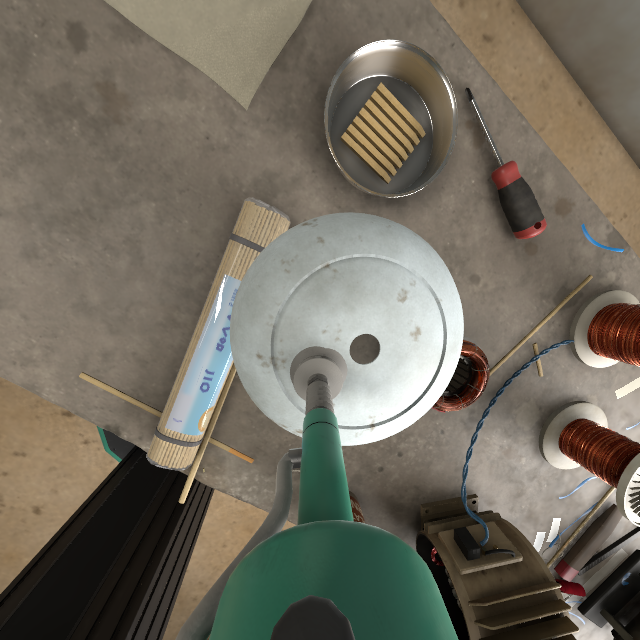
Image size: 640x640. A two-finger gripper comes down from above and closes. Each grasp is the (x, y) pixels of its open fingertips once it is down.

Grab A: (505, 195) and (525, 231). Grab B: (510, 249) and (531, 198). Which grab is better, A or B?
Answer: B

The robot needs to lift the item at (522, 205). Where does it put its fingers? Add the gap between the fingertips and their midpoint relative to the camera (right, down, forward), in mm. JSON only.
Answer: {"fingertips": [[479, 185], [518, 162]], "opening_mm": 60, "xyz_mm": [235, -192, 323]}

